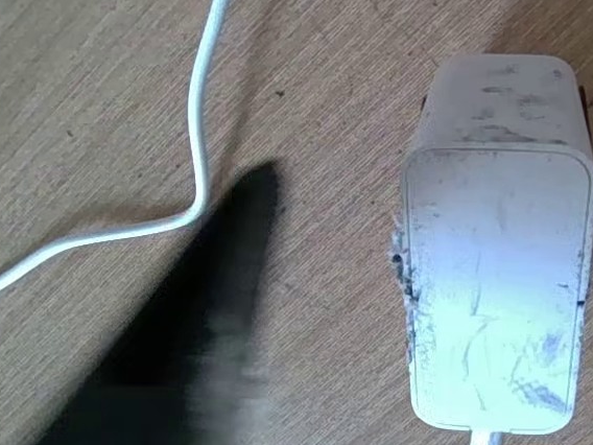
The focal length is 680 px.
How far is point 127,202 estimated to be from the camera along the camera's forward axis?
18.2cm

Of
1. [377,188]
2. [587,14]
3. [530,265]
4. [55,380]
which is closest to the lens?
[530,265]

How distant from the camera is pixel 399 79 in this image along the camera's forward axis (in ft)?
0.51

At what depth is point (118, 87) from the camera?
176 millimetres

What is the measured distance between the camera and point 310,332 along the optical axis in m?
0.17

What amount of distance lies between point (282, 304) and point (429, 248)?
81mm

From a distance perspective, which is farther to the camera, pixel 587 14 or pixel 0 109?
pixel 0 109

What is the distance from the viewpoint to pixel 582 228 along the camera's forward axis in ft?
0.29

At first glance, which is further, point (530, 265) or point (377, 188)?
point (377, 188)

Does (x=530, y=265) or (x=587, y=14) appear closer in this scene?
(x=530, y=265)

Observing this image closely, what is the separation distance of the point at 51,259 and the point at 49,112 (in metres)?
0.04

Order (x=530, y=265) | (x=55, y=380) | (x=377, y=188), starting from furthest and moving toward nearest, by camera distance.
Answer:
(x=55, y=380) > (x=377, y=188) > (x=530, y=265)

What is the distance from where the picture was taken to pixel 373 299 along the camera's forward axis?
168 millimetres

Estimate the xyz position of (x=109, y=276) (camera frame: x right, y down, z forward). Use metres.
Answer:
(-0.047, 0.014, 0.188)

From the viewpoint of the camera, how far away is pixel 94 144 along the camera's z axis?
0.18 meters

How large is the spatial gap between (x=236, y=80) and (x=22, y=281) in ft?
0.26

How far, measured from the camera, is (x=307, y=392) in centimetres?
17.8

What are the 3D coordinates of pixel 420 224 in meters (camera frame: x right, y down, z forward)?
(0.018, 0.000, 0.098)

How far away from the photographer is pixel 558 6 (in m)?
0.14

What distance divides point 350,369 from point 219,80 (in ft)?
0.26

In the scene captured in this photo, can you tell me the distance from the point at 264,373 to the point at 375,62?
8.4 centimetres

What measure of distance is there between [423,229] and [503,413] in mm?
36

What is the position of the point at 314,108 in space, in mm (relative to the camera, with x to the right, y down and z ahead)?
(5, -27, 162)
